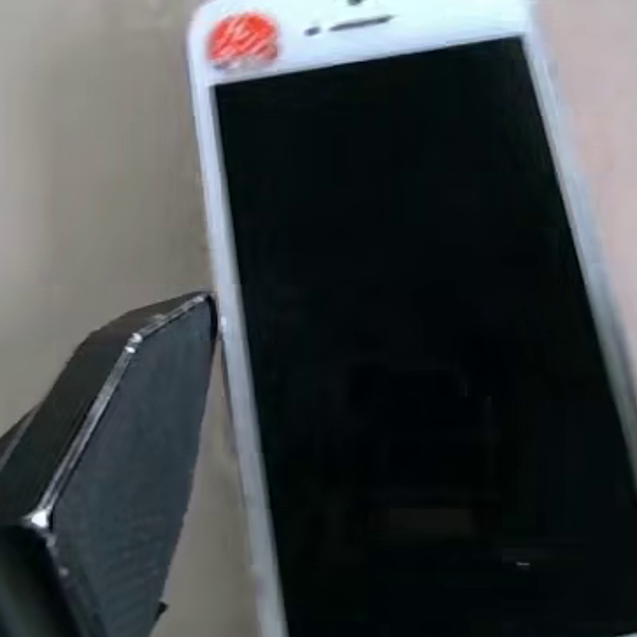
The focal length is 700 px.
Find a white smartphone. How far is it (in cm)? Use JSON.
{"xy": [383, 88], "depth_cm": 11.3}
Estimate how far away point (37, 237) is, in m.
0.119
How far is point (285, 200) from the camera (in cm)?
10.5
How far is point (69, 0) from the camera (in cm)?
13.4
